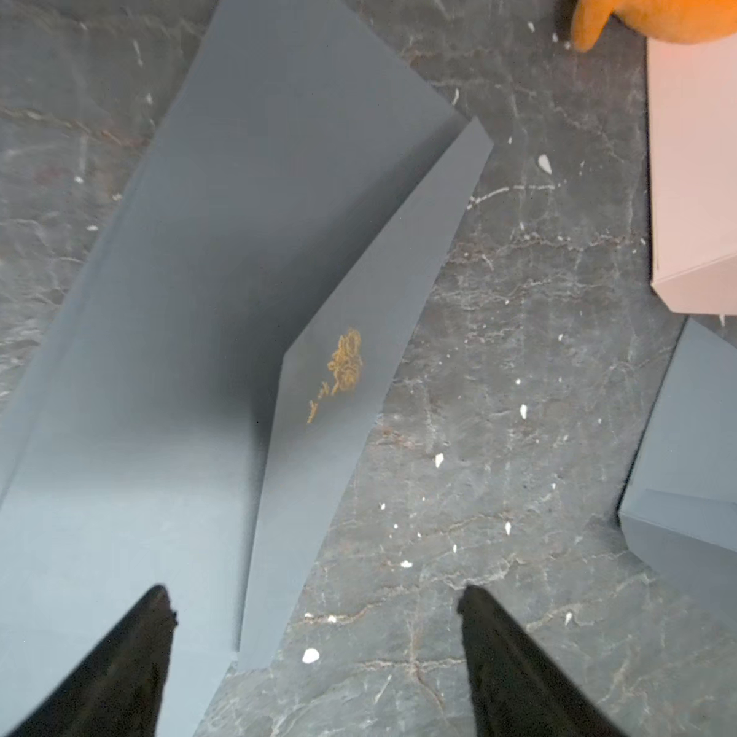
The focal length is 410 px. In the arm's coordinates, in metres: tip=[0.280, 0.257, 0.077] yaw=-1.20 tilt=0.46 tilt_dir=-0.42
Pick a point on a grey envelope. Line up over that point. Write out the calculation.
Grey envelope: at (172, 350)
Going straight down, the gripper lands at: (271, 490)
Error right in the picture ≈ -0.032 m
Error up in the picture ≈ 0.050 m
Picture right, in the arm's axes = (cos(yaw), sin(yaw)) = (cos(-1.20), sin(-1.20)) = (0.362, -0.932)
Picture up, in the arm's axes = (-sin(yaw), cos(yaw)) = (0.932, 0.362)
Move = error right × picture right + error up × picture up = -0.032 × (0.362, -0.932) + 0.050 × (0.932, 0.362) = (0.035, 0.048) m
Target = tip + move = (0.280, 0.257) + (0.035, 0.048) = (0.315, 0.305) m
Distance to move = √(0.035² + 0.048²) = 0.059 m
Lined up to begin with (within 0.02 m)? 0.059 ≥ 0.02, so no
